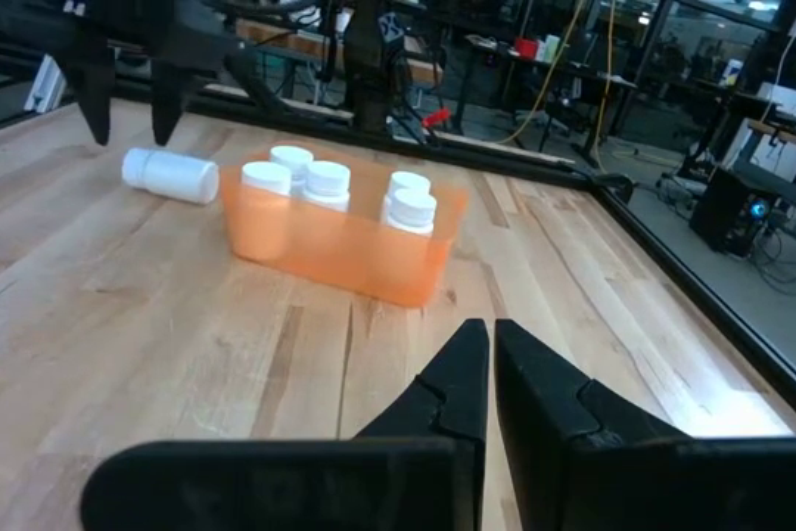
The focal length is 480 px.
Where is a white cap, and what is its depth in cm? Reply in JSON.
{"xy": [266, 176], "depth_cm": 35.9}
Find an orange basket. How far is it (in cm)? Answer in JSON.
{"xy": [327, 245], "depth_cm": 36.2}
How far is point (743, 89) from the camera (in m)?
3.570
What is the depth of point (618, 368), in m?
0.379
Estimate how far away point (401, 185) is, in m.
0.405
